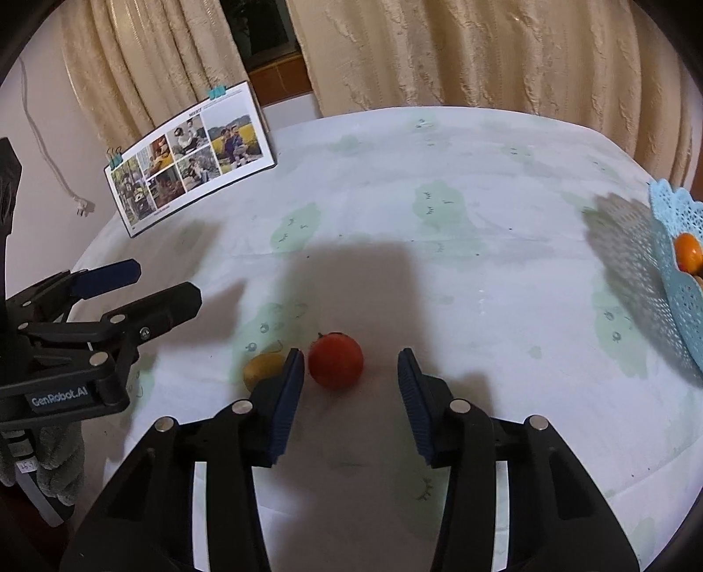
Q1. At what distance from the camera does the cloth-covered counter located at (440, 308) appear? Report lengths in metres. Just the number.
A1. 0.15

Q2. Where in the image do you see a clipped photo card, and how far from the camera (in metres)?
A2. (189, 154), 0.32 metres

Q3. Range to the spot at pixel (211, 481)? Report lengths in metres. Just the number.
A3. 0.04

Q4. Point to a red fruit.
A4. (335, 360)

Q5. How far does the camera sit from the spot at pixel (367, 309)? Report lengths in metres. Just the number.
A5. 0.16

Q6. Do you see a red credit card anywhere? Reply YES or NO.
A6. NO

